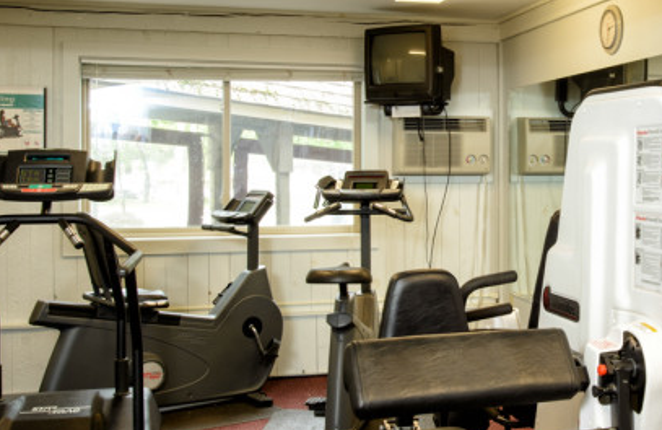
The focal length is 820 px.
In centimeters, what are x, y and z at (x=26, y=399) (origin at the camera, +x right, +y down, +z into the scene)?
(-135, 83, 391)

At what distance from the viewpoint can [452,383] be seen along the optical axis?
1914mm

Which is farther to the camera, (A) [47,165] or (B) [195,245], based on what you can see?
(B) [195,245]

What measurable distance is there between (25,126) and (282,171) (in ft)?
5.34

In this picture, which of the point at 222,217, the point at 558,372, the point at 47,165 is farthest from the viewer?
the point at 222,217

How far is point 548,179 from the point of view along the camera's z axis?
18.1 feet

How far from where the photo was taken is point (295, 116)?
5.96m

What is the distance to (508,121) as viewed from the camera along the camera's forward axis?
19.4ft

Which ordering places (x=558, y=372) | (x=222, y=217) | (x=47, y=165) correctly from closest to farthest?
(x=558, y=372) → (x=47, y=165) → (x=222, y=217)

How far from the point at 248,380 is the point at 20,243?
172 centimetres

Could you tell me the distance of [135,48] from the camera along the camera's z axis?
569cm

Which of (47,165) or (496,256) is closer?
(47,165)

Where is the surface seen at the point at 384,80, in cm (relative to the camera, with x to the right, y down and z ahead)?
(36, -89, 553)

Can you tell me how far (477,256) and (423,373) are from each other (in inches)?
162

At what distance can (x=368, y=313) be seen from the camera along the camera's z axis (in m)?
4.48

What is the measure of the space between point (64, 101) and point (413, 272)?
3488 millimetres

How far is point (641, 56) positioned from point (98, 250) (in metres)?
2.76

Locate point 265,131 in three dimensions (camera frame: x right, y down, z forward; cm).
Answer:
(-44, -58, 592)

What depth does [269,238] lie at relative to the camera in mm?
5819

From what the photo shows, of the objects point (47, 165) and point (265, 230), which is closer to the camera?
point (47, 165)

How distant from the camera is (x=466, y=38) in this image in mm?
5927

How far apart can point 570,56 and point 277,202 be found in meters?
2.29

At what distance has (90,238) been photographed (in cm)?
444
